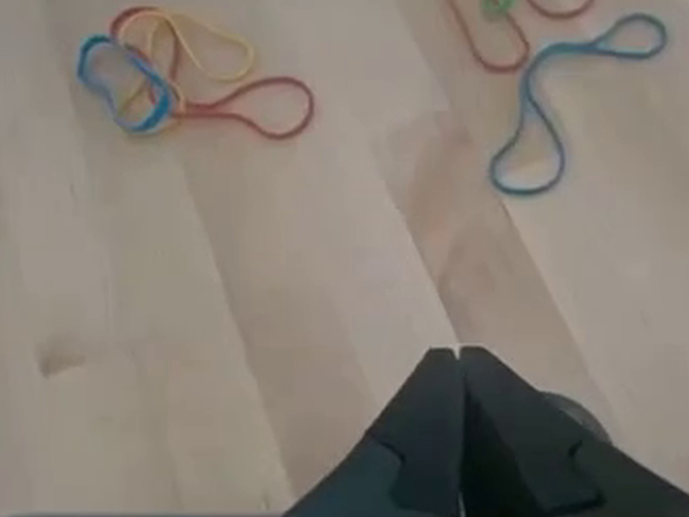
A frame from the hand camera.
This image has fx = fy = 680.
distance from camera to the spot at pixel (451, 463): 7 cm
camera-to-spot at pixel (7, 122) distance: 38 cm
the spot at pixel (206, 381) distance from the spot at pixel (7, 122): 19 cm
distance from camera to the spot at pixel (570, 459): 7 cm
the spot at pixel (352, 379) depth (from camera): 30 cm
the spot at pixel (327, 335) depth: 31 cm
